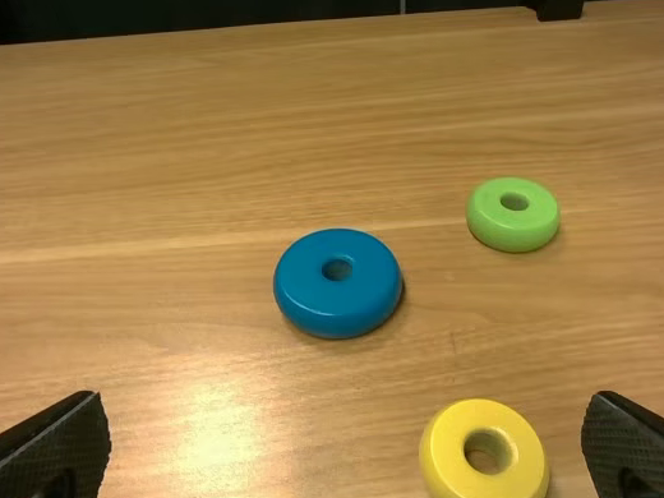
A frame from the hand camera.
In this image, which is closer: the surface at (52, 350) or the surface at (10, 180)?
the surface at (52, 350)
In this image, which is closer: the surface at (7, 391) or the surface at (571, 256)?
the surface at (7, 391)
In this image, which is closer: the surface at (633, 109) or the surface at (659, 293)?
the surface at (659, 293)
Distance of the surface at (171, 132) from the lens (centimetres)?
~40.6cm
distance from the surface at (7, 391) to the surface at (52, 350) (centimetres)?
~2.7cm
If you stretched a string from the surface at (10, 180) straight to the surface at (571, 256), how long would it be (centimetres)?
~38.9cm
